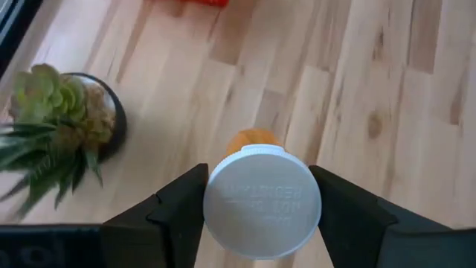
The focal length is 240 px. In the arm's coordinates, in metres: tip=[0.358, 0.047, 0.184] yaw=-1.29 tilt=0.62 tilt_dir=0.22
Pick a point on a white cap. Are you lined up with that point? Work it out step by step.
White cap: pixel (263, 205)
Where the gripper would land, going straight down: (261, 178)
Error right in the image ≈ -0.001 m
Error up in the image ≈ -0.012 m
Image right, in the arm's axes = (cos(yaw), sin(yaw)) = (cos(-1.29), sin(-1.29)) = (0.277, -0.961)
Image up, in the arm's axes = (-sin(yaw), cos(yaw)) = (0.961, 0.277)
Move = error right × image right + error up × image up = -0.001 × (0.277, -0.961) + (-0.012) × (0.961, 0.277) = (-0.012, -0.002) m
Target = tip + move = (0.358, 0.047) + (-0.012, -0.002) = (0.346, 0.045) m
Distance to move = √((-0.012)² + (-0.002)²) = 0.012 m
Lined up (within 0.02 m)? 0.012 < 0.02, so yes
